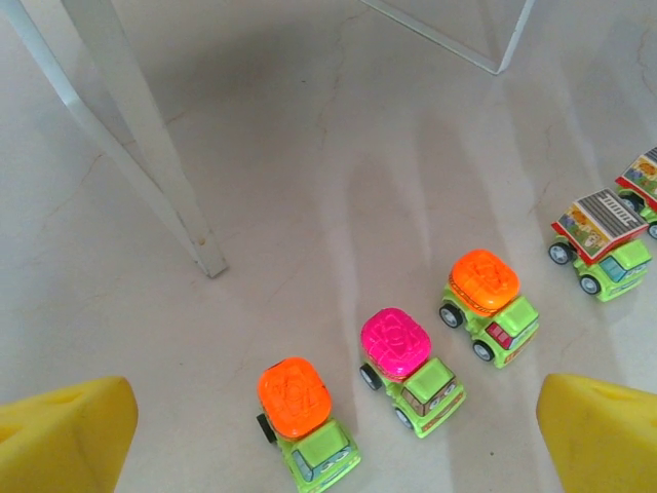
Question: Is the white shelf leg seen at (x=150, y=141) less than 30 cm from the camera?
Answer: Yes

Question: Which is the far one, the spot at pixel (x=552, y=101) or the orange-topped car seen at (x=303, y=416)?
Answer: The spot at pixel (x=552, y=101), I'd say.

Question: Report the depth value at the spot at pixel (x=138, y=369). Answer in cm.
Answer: It's 19.8 cm away.

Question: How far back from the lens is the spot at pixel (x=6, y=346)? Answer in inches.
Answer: Maybe 8.0 in.

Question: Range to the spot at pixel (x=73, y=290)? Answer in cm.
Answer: It's 22.1 cm away.

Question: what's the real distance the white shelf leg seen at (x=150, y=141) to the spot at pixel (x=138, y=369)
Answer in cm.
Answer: approx 11.6 cm

